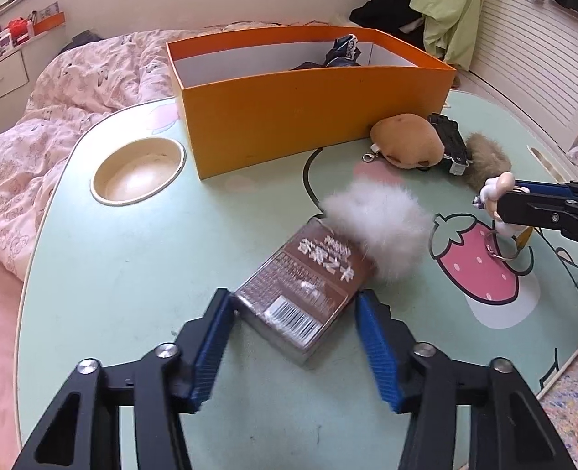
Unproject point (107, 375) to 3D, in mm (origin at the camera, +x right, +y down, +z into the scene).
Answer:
(-55, 43, 65)

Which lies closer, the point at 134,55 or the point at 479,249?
the point at 479,249

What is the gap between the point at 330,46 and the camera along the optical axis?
0.255m

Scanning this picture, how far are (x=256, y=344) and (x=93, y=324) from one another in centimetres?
8.7

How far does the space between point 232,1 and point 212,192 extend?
1359 mm

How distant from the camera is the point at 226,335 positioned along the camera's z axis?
106 millimetres

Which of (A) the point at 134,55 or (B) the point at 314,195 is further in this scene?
(A) the point at 134,55

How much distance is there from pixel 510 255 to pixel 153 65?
30.92 inches

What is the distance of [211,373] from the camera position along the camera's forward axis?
0.081m

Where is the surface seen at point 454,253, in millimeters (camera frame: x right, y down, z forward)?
(103, 12, 154)

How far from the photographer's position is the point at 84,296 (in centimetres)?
12.3

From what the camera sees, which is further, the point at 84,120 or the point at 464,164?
the point at 84,120

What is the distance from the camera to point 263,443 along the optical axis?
0.297 feet

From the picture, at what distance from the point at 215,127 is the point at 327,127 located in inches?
3.23

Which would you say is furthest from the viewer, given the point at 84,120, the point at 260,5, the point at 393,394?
the point at 260,5

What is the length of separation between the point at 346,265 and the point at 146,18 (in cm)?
150.2

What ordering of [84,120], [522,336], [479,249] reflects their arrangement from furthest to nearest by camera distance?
[84,120] > [479,249] > [522,336]

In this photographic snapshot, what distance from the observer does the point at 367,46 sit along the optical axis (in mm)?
271

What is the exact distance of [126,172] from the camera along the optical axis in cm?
19.4

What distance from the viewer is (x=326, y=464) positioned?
85mm

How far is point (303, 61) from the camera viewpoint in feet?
0.843

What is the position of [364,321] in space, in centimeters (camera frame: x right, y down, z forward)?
(2.9, 3.4, 10.3)

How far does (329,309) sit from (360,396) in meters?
0.044
